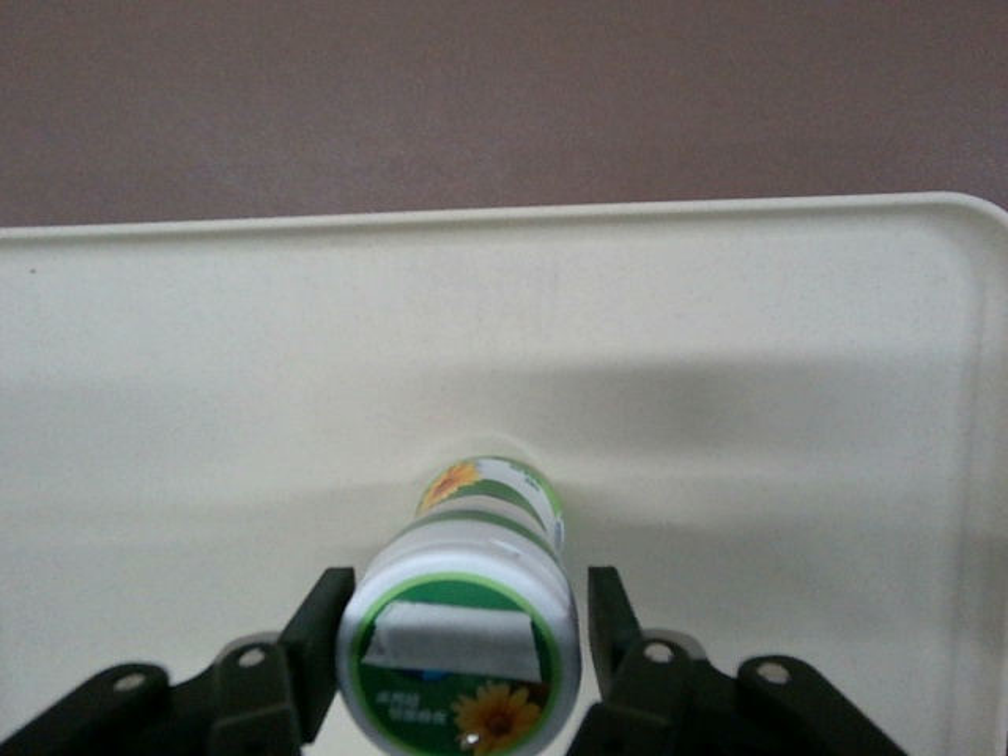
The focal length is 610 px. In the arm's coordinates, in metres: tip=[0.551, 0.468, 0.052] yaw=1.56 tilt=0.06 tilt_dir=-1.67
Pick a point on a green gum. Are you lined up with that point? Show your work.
Green gum: at (460, 629)
Where the gripper would land: (473, 587)
Error right in the picture ≈ 0.001 m
Error up in the picture ≈ 0.004 m
Picture right, in the arm's axes = (cos(yaw), sin(yaw)) = (cos(1.56), sin(1.56)) = (0.011, 1.000)
Picture up, in the arm's axes = (-sin(yaw), cos(yaw)) = (-1.000, 0.011)
Move = error right × picture right + error up × picture up = 0.001 × (0.011, 1.000) + 0.004 × (-1.000, 0.011) = (-0.004, 0.001) m
Goal = tip + move = (0.551, 0.468) + (-0.004, 0.001) = (0.547, 0.469) m
Length of the move = √((-0.004)² + 0.001²) = 0.004 m
Lined up (within 0.02 m)? 0.004 < 0.02, so yes
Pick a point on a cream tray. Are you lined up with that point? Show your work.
Cream tray: at (756, 392)
Where the gripper would land: (473, 587)
Error right in the picture ≈ 0.090 m
Error up in the picture ≈ 0.040 m
Picture right, in the arm's axes = (cos(yaw), sin(yaw)) = (cos(1.56), sin(1.56)) = (0.011, 1.000)
Picture up, in the arm's axes = (-sin(yaw), cos(yaw)) = (-1.000, 0.011)
Move = error right × picture right + error up × picture up = 0.090 × (0.011, 1.000) + 0.040 × (-1.000, 0.011) = (-0.039, 0.090) m
Goal = tip + move = (0.551, 0.468) + (-0.039, 0.090) = (0.512, 0.558) m
Length of the move = √((-0.039)² + 0.090²) = 0.098 m
Lined up (within 0.02 m)? 0.098 ≥ 0.02, so no
